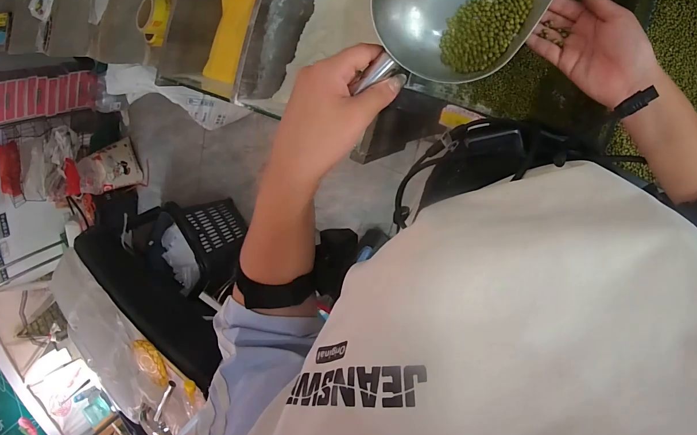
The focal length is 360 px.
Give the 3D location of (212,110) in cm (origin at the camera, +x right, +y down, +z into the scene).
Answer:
(-61.9, -44.5, 143.4)

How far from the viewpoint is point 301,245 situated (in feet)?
0.897

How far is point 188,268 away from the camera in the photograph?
161.1cm

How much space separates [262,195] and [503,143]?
0.208 metres

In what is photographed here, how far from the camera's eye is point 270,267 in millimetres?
273

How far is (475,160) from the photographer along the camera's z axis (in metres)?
0.307

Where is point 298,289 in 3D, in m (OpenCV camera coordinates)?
(-0.044, 0.061, 0.301)

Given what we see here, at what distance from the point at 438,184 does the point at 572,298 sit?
0.219 metres

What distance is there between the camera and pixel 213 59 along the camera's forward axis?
2.740 feet

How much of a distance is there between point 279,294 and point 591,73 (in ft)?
1.033

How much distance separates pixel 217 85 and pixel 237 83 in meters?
0.280

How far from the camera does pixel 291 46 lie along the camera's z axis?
0.688 m

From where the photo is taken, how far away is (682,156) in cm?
16.8

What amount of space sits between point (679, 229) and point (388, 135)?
499 millimetres

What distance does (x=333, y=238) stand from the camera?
1.102 feet

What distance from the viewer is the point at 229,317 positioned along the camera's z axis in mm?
306

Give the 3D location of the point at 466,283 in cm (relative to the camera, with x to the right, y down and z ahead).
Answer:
(5.2, 3.0, 15.2)
